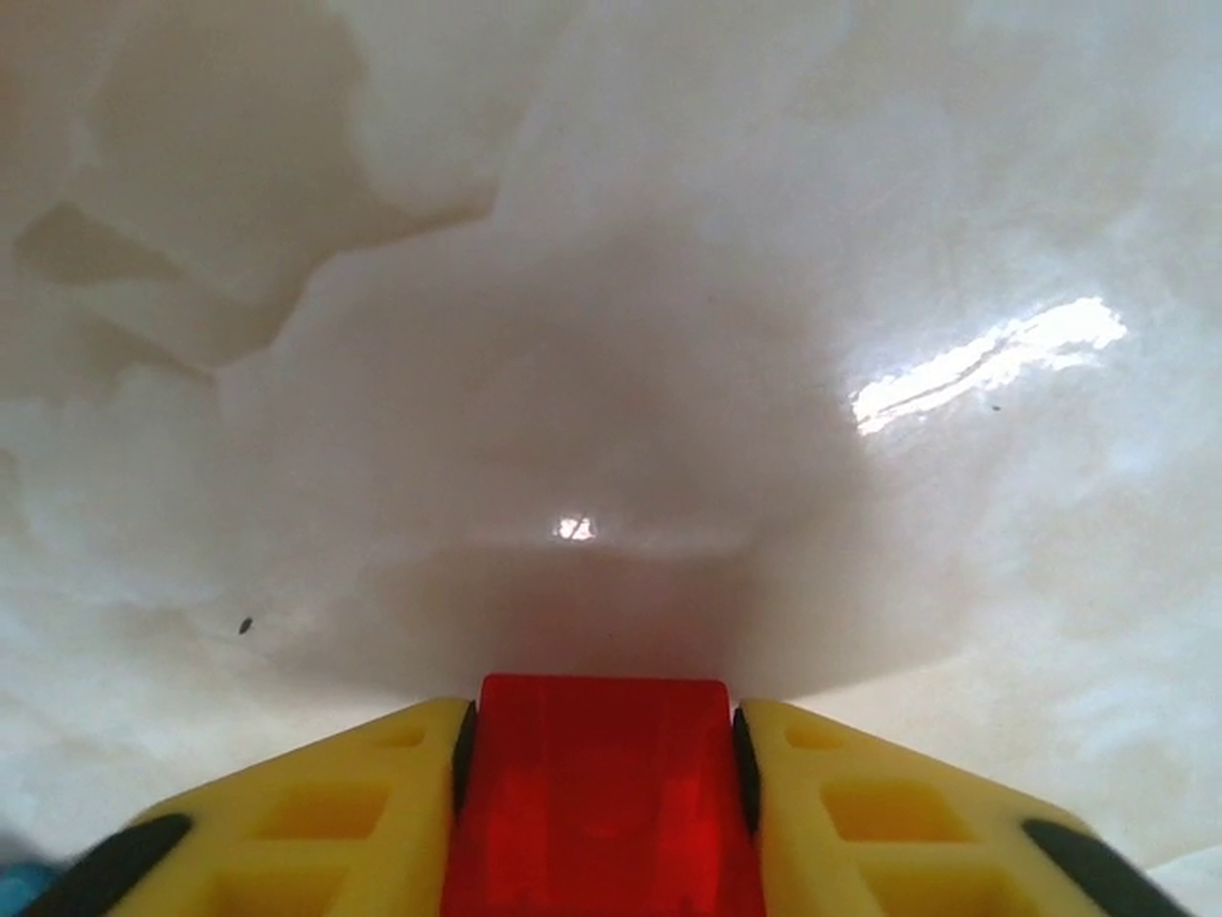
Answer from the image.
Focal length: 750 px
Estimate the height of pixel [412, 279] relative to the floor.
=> 0.000 m
